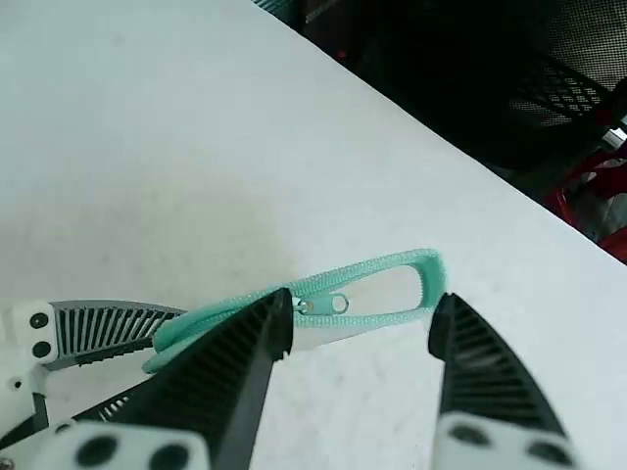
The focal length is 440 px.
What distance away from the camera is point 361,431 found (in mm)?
355

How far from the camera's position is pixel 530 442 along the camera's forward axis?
0.259ft

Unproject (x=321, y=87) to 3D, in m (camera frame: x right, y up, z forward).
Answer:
(-0.001, 0.164, 0.491)

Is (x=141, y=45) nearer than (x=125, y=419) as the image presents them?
No

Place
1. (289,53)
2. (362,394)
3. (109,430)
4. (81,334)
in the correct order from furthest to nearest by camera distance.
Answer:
(289,53)
(362,394)
(81,334)
(109,430)

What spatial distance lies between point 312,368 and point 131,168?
0.793 feet

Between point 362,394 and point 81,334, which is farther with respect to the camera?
point 362,394

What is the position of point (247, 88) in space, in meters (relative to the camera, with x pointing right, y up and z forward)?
(-0.080, 0.156, 0.470)

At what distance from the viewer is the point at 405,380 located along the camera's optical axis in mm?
378

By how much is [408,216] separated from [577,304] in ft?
0.626

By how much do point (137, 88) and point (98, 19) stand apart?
4.03 inches

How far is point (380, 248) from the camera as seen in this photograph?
423 mm

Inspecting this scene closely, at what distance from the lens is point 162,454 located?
0.239 ft

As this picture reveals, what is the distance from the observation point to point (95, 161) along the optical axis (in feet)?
1.318

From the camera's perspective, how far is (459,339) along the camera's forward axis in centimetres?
11.1

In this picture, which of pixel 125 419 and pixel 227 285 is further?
pixel 227 285

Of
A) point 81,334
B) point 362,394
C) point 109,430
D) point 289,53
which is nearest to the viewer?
point 109,430

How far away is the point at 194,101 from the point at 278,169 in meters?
0.113

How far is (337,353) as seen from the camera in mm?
375

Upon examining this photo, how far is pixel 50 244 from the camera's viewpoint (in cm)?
36.3

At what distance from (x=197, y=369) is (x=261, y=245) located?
30.4cm

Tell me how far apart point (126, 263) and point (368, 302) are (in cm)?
21.0

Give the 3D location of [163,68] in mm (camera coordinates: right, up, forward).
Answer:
(-165, 174, 460)
